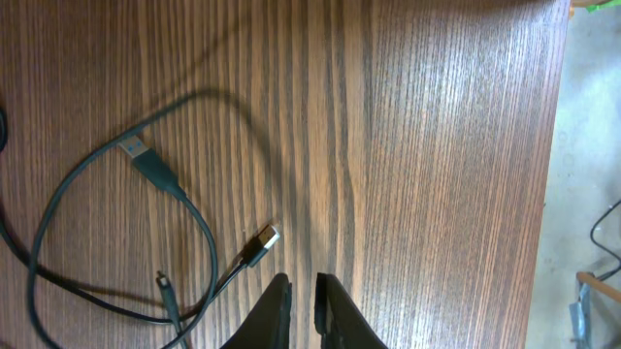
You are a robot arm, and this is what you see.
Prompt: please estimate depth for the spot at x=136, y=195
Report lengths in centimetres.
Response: Depth: 20.5 centimetres.

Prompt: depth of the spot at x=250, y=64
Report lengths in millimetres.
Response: Its depth is about 201 millimetres.

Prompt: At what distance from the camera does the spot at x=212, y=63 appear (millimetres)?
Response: Roughly 198 millimetres.

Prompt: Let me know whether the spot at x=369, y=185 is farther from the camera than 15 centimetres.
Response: Yep

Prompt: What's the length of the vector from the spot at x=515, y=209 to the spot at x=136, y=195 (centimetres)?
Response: The distance is about 27.1 centimetres.

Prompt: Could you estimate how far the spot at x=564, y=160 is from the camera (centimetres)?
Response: The camera is 105.7 centimetres from the spot at x=564, y=160.

